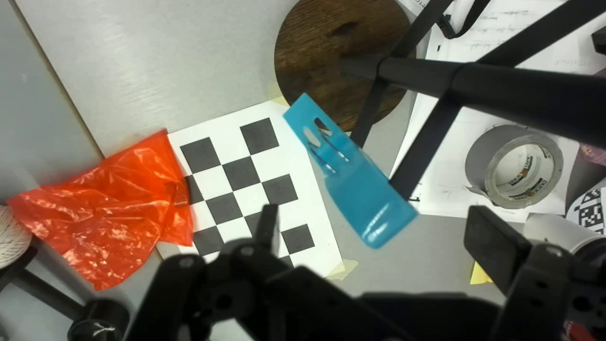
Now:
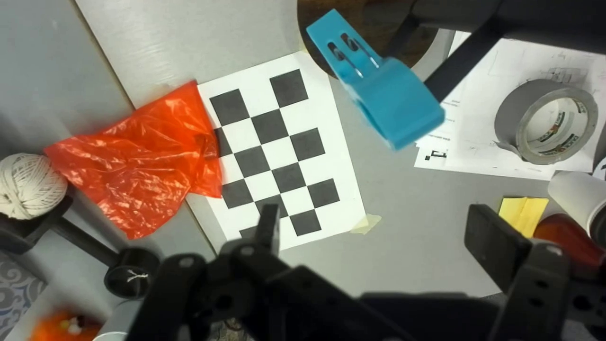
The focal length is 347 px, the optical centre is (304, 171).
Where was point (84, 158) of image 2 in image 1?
[49, 209]
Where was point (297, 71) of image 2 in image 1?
[267, 119]
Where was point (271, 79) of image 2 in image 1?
[242, 128]
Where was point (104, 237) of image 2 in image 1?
[70, 288]
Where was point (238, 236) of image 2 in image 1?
hidden
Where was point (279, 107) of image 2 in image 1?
[250, 154]
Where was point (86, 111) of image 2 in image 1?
[55, 161]
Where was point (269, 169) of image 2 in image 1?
[241, 216]
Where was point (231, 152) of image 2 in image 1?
[202, 199]
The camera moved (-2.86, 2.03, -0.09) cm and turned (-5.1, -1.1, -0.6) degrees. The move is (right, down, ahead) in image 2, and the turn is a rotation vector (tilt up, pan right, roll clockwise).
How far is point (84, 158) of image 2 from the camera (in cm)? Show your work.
In image 1: (49, 209)
Lens distortion: small
With the camera's turn undone = (49, 209) rotated by (5.1, 1.1, 0.6) degrees = (60, 175)
Shift in x = 60 − 84 = -24 px
Pixels from centre = 60 − 304 = -244 px
Depth = (focal length × move right − pixels from centre × move ahead) / shift = (347 × (-2.86) − (-244) × (-0.09)) / (-24) = (-992.42 − 21.96) / (-24) = -1014.38 / (-24) = 42.3 cm
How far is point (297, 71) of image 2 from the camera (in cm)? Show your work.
In image 1: (267, 119)
Lens distortion: small
With the camera's turn undone = (267, 119) rotated by (5.1, 1.1, 0.6) degrees = (274, 87)
Shift in x = 274 − 297 = -23 px
Pixels from centre = 274 − 304 = -30 px
Depth = (focal length × move right − pixels from centre × move ahead) / shift = (347 × (-2.86) − (-30) × (-0.09)) / (-23) = (-992.42 − 2.7) / (-23) = -995.12 / (-23) = 43.3 cm
